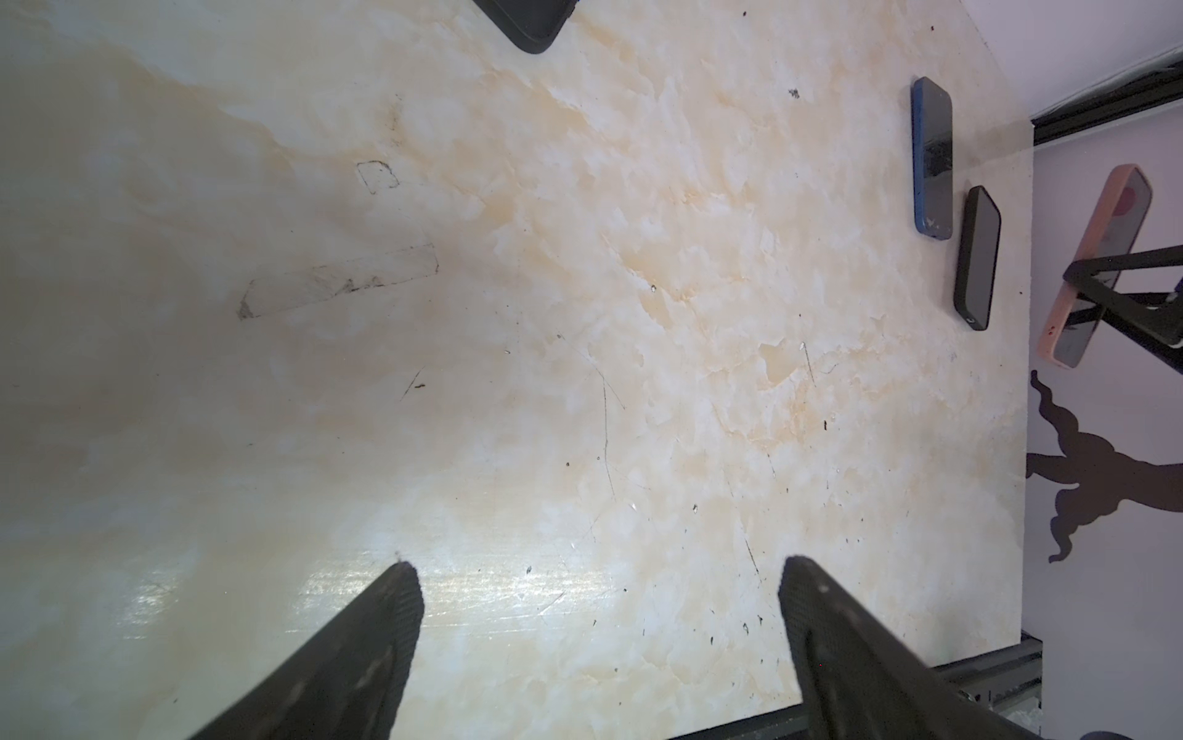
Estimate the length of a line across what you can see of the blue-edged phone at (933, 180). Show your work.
Physical span ≈ 15.2 cm
Edge pixels: (930, 79), (935, 237)
Span in the image = √((935 - 930)² + (237 - 79)²) = 158 px
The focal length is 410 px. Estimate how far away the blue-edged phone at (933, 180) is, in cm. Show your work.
Distance from the camera = focal length · physical span / span in the image = 410 · 15.2 / 158 = 39.4 cm
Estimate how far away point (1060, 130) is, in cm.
64.5
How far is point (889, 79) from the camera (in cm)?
39.6
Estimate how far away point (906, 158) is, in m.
0.409
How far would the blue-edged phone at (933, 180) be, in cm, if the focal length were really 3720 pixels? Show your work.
Distance from the camera = focal length · physical span / span in the image = 3720 · 15.2 / 158 = 357.9 cm
